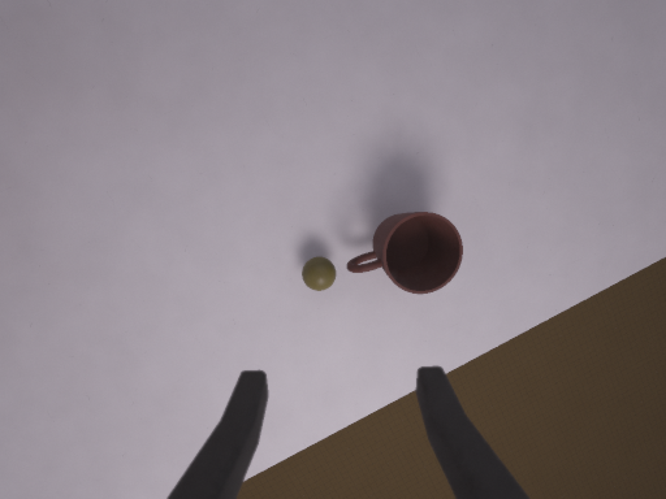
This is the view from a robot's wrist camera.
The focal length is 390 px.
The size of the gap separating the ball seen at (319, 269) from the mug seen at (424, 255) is 1.6 cm.
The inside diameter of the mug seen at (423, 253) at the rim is 8.7 cm.
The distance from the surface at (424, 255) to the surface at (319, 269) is 14.9 cm.
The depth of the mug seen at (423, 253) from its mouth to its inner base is 7.6 cm.
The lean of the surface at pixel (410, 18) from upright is 90 degrees.
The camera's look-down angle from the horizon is 77 degrees.
